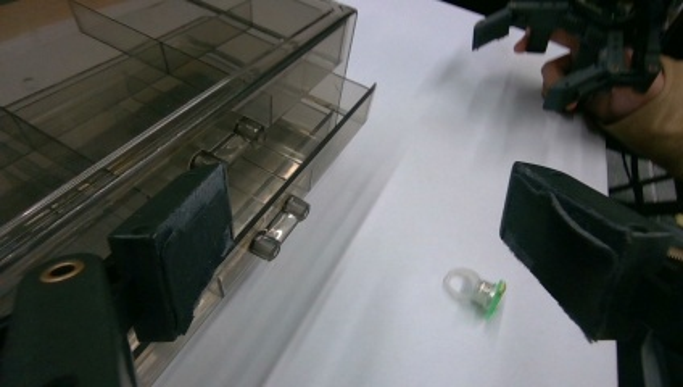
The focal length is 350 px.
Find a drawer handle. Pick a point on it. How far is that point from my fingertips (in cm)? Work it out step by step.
Where the fingertips would meet: at (372, 199), depth: about 11.2 cm
Drawer handle: at (271, 237), depth: about 15.1 cm
Forward = object depth - fingertip depth = 15.1 - 11.2 = 3.9 cm
Right of the fingertips: about -4.0 cm
Down from the fingertips: about 1.7 cm
Total distance = sqrt(forward^2 + right^2 + down^2) = sqrt(3.9^2 + (-4.0)^2 + 1.7^2) = 5.8 cm
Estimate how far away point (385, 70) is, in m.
0.363
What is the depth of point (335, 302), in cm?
19.7
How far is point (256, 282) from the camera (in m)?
0.196
